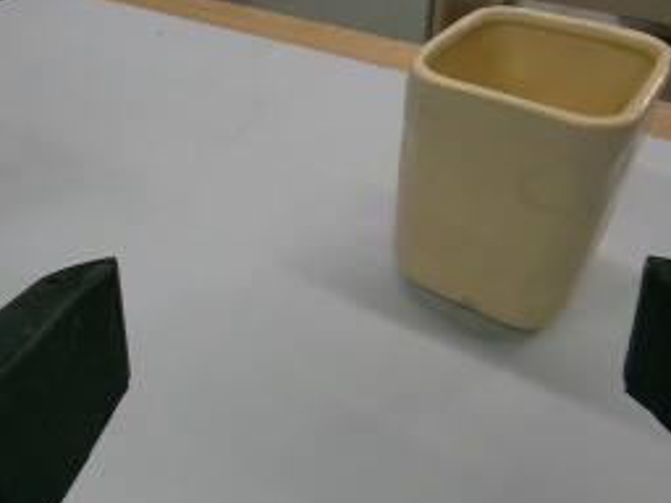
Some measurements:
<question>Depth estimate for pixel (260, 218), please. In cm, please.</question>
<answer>It's roughly 31.1 cm from the lens.</answer>
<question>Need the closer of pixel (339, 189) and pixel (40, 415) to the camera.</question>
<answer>That would be pixel (40, 415).</answer>
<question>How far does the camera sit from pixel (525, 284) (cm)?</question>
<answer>Roughly 22.7 cm from the viewpoint.</answer>
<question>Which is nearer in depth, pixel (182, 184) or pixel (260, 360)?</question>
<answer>Pixel (260, 360) is in front.</answer>
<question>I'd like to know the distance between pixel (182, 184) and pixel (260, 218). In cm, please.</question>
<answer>I get 5.9 cm.</answer>
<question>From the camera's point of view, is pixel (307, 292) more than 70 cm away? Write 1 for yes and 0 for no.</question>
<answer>0</answer>
